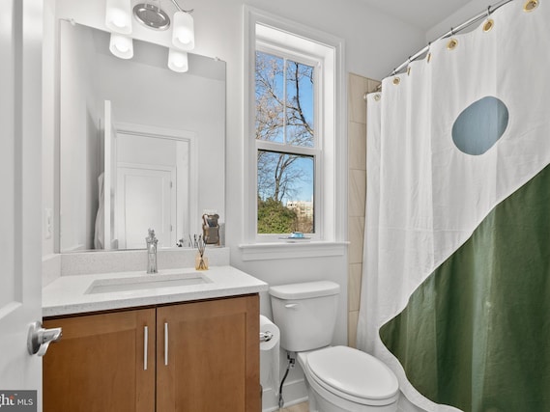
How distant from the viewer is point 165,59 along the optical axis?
5.00 ft

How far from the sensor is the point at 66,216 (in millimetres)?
1326

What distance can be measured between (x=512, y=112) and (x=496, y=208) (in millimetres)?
408

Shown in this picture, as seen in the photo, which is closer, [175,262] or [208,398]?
[208,398]

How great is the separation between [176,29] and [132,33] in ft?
0.70

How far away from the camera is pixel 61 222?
4.31 feet

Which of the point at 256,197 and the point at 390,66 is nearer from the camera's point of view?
the point at 256,197

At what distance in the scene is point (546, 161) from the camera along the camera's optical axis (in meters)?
1.13

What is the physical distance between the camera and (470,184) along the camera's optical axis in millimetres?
1372

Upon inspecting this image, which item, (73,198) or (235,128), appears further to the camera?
(235,128)

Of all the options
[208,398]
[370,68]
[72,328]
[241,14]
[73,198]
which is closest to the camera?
[72,328]

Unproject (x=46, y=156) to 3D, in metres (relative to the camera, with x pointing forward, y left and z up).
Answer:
(1.21, 0.93, 0.20)

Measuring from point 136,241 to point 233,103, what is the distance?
90cm

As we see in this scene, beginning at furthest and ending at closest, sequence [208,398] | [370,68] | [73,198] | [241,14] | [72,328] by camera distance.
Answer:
1. [370,68]
2. [241,14]
3. [73,198]
4. [208,398]
5. [72,328]

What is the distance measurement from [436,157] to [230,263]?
123 centimetres

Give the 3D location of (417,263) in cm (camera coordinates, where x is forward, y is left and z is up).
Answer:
(160, -78, -32)

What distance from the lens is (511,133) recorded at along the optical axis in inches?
47.7

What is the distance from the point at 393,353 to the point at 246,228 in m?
1.14

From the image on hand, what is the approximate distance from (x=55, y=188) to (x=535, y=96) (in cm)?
204

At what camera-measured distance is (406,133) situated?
1688 millimetres

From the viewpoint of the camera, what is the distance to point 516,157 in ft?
3.93

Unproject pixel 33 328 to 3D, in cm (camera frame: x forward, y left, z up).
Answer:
(63, 51, -26)

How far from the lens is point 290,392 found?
5.79 feet
